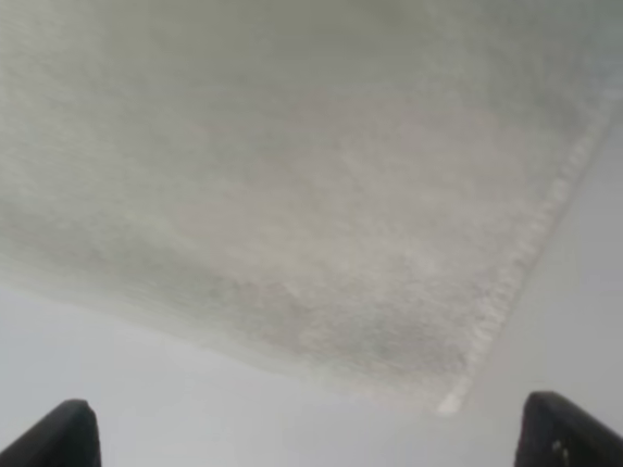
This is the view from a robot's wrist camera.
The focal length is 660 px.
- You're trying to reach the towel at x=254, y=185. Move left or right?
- My answer: left.
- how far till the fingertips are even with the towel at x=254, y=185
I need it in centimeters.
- Roughly 7.4 cm ahead of the tips.
